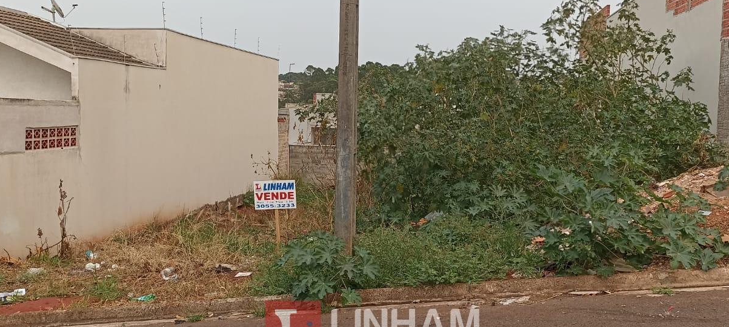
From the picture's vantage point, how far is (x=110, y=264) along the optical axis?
27.4ft

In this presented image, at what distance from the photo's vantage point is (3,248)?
28.5 ft

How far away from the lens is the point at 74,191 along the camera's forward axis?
10.1 m

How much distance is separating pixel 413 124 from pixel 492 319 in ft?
13.5

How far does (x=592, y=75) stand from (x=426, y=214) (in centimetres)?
361

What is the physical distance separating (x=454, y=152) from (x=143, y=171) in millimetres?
6596

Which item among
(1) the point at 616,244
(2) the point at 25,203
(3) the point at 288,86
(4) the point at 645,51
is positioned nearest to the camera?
(1) the point at 616,244

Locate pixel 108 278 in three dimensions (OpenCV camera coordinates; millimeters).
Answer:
(-2925, 1310, 7421)

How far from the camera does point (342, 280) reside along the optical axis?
6.21 m

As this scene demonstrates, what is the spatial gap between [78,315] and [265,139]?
12.3 meters

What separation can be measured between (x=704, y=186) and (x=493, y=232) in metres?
3.24

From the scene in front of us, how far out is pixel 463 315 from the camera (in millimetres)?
5670

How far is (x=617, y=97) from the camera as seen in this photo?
32.4 ft

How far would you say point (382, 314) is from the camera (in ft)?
19.1

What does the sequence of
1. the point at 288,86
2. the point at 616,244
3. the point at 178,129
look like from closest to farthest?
the point at 616,244, the point at 178,129, the point at 288,86

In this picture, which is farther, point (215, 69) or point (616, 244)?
point (215, 69)

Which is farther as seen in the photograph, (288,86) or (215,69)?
(288,86)

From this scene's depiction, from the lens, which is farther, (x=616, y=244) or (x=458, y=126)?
(x=458, y=126)

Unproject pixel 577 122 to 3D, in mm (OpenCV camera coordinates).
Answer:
(3047, -595, 9163)

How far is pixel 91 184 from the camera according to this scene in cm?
1061

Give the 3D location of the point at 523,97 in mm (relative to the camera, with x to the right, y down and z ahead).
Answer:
(2300, -961, 9271)

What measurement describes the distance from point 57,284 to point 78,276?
0.60m

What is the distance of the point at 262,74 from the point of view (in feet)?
60.2
